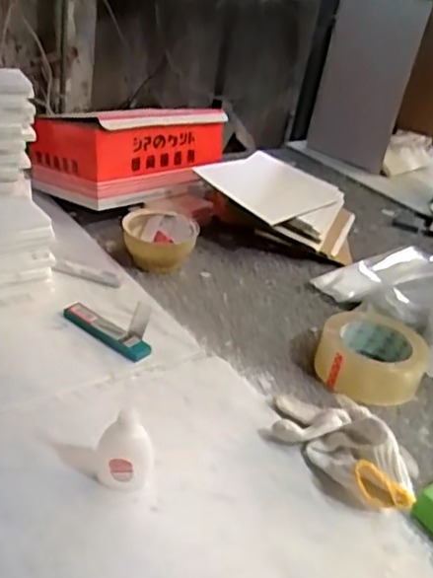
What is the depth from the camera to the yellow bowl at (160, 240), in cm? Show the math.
Opposite edges: (121, 231), (199, 231)
True size parallel to the image plane ≈ 10.4 cm
Size in pixels = 199 − 121 = 78 px
Focal length ≈ 620 px
Depth = focal length × true size / size in pixels = 620 × 10.4 / 78 = 82.7 cm
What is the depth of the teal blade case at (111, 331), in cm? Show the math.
Opposite edges: (65, 307), (147, 355)
True size parallel to the image plane ≈ 10.2 cm
Size in pixels = √((147 − 65)² + (355 − 307)²) = 95 px
Depth = focal length × true size / size in pixels = 620 × 10.2 / 95 = 66.6 cm
